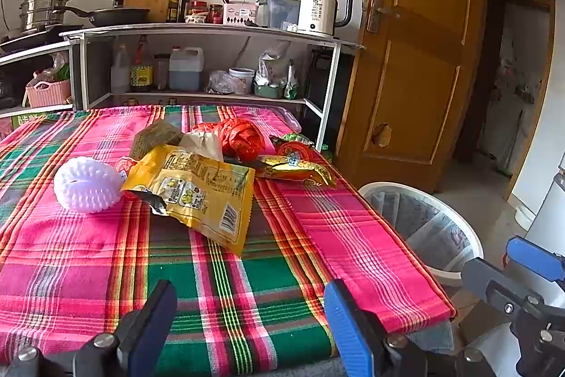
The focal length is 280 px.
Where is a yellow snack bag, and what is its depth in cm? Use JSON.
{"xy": [208, 194], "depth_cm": 24.1}
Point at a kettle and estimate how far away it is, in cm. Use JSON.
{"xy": [317, 8], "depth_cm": 83.6}
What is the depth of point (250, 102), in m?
1.34
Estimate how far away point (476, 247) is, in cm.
34.9
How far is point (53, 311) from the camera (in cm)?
15.7
